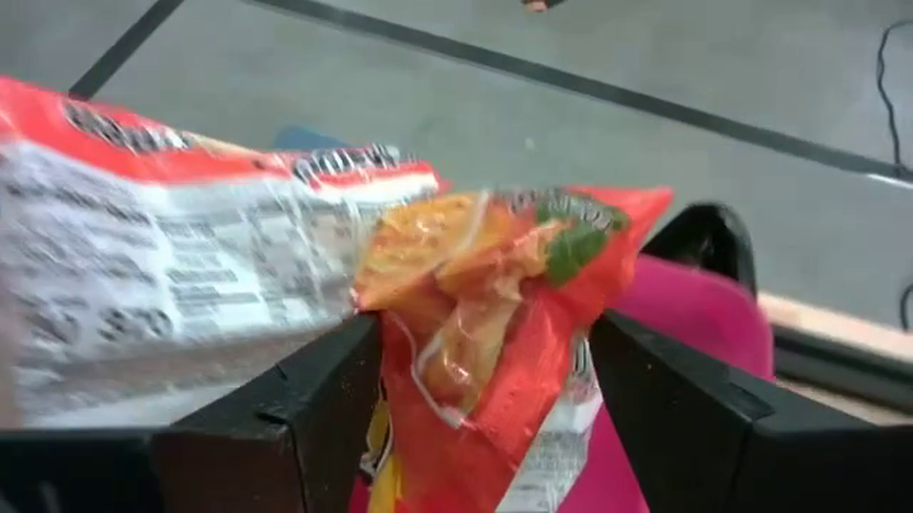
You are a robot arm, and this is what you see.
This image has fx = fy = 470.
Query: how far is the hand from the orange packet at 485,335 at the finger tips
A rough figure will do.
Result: About 0.01 m.
